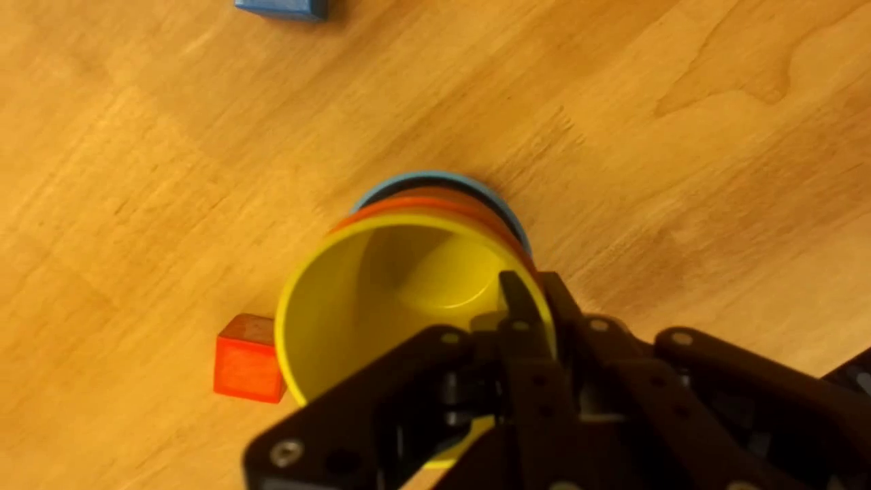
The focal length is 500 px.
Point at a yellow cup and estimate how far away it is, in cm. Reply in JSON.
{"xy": [397, 276], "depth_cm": 23.3}
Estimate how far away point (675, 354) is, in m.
0.117
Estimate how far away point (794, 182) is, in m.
0.261
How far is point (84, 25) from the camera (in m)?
0.248
